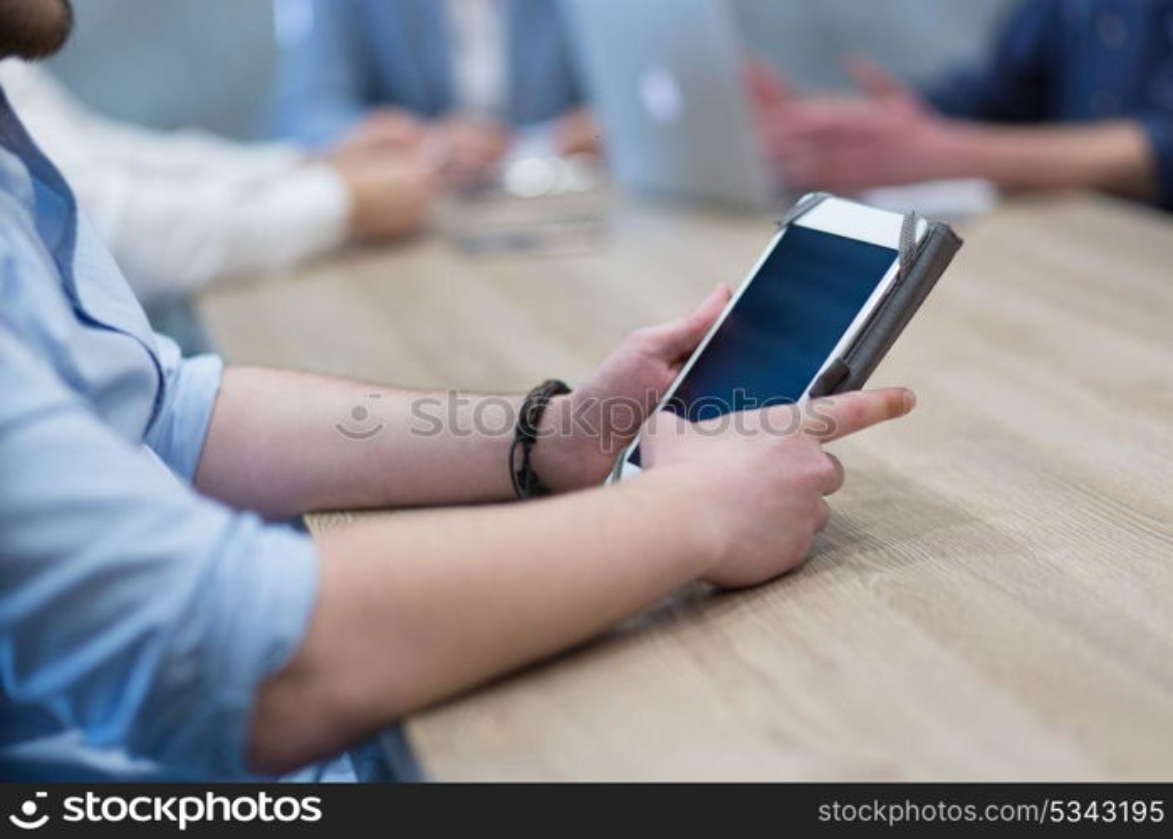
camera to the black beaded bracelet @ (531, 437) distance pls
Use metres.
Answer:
1.300 metres
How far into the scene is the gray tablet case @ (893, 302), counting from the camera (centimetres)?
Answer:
116.9 centimetres
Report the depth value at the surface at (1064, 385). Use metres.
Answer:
1.479 metres
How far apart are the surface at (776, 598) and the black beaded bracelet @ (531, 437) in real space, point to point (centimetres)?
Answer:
22.9 centimetres
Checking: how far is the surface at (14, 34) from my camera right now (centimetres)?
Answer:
115.7 centimetres
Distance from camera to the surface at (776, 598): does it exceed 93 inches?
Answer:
no
